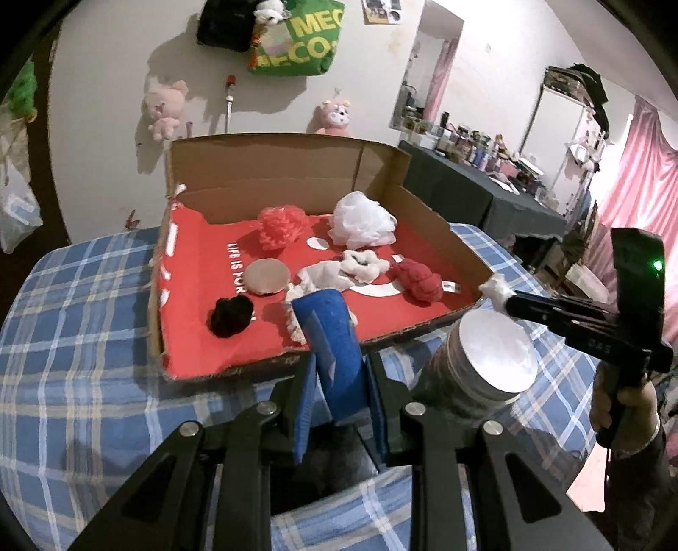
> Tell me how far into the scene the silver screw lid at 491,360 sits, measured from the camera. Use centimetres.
11.2
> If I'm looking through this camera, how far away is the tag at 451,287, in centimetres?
32.1
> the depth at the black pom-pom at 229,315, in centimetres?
21.5
